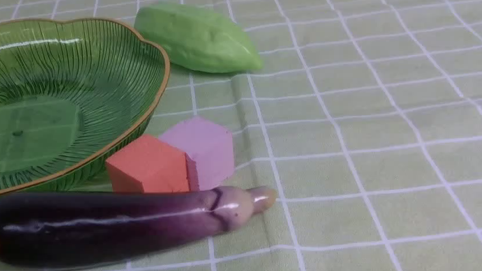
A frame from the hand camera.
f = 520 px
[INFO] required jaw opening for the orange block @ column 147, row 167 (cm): 4.8
